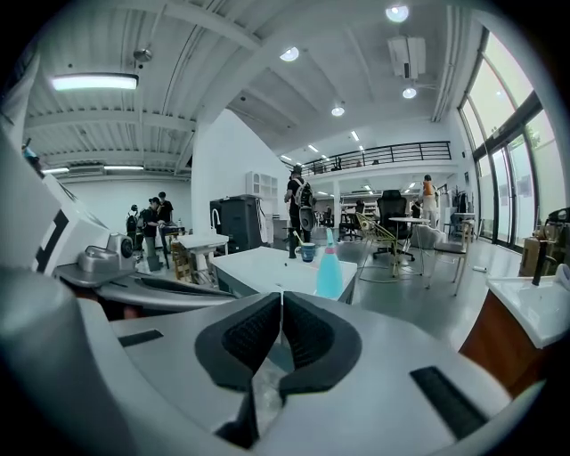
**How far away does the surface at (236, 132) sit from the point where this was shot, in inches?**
113.9 in, roughly.

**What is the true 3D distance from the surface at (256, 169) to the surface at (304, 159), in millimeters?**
About 4234 mm, straight-line.

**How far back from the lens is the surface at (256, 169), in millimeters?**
Maybe 3419 mm.

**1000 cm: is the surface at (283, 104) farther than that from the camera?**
no

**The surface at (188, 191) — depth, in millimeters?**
The depth is 3964 mm.

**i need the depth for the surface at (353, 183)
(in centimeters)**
About 514.1 cm.

